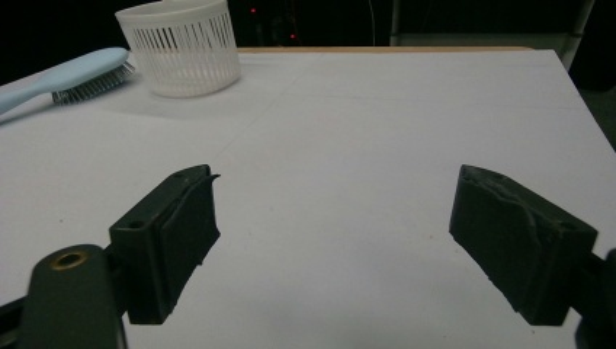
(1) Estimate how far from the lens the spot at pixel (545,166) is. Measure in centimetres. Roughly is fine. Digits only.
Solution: 21
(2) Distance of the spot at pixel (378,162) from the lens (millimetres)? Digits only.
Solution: 234
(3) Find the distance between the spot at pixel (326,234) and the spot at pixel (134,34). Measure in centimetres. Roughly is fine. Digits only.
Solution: 31
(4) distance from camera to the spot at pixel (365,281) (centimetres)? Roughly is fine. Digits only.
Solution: 16
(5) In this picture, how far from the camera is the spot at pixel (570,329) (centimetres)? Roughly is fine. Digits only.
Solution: 12
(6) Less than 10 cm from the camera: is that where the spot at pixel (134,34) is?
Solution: No
